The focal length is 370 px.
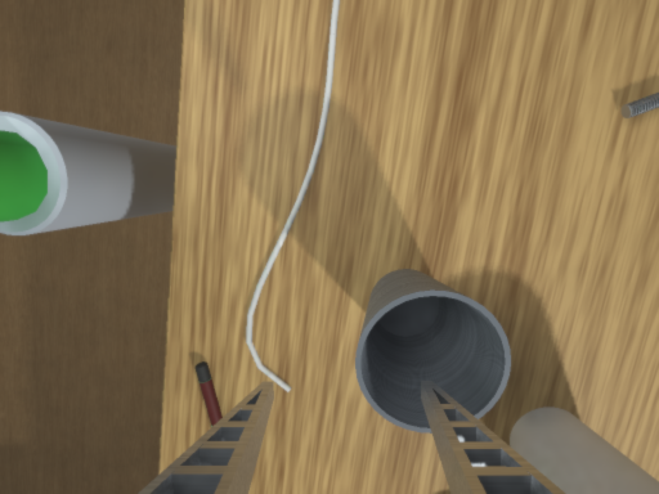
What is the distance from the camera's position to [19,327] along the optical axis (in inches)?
39.99

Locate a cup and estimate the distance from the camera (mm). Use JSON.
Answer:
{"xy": [429, 349], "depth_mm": 268}

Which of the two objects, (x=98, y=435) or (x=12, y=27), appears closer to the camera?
(x=12, y=27)

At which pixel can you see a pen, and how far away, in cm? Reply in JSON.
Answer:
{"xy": [209, 393], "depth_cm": 30.5}

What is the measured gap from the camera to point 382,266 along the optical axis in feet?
0.94

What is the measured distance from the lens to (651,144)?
26.2cm

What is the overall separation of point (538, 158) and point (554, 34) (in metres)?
0.08

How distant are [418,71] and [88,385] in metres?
1.18

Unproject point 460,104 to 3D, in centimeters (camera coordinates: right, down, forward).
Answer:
(9.3, -10.1, 26.5)

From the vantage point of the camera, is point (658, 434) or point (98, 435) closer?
point (658, 434)

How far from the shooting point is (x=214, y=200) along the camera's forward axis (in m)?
0.29

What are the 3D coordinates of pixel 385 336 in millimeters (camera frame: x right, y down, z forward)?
(42, 68, 282)

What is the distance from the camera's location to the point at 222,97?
0.896 feet

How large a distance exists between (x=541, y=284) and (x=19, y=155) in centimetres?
38.2

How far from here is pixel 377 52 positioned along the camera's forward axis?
0.26m

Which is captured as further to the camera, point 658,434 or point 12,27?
point 12,27

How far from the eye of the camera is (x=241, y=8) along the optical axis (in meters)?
0.26

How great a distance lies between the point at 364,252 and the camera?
287 mm

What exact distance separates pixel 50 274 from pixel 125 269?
206mm
